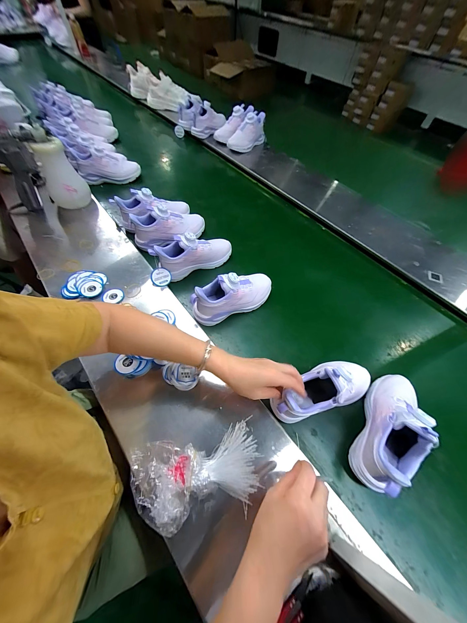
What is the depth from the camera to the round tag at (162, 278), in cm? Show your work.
Edges: (150, 277), (171, 277)
Actual span across the line of sight ≈ 5.4 cm
Span in the image = 171 - 150 = 21 px
Focal length ≈ 220 px
Depth = focal length * actual span / span in the image = 220 * 5.4 / 21 = 56.6 cm
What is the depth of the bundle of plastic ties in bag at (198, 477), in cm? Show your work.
Edges: (130, 488), (259, 456)
Actual span across the line of sight ≈ 21.3 cm
Span in the image = sqrt((259 - 130)^2 + (488 - 456)^2) = 133 px
Depth = focal length * actual span / span in the image = 220 * 21.3 / 133 = 35.2 cm
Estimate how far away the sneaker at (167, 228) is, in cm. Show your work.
Edges: (134, 237), (203, 219)
Actual span across the line of sight ≈ 21.3 cm
Span in the image = sqrt((203 - 134)^2 + (237 - 219)^2) = 71 px
Depth = focal length * actual span / span in the image = 220 * 21.3 / 71 = 66.0 cm
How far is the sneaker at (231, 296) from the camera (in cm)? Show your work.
Edges: (192, 309), (270, 279)
Actual span across the line of sight ≈ 20.8 cm
Span in the image = sqrt((270 - 192)^2 + (309 - 279)^2) = 84 px
Depth = focal length * actual span / span in the image = 220 * 20.8 / 84 = 54.5 cm
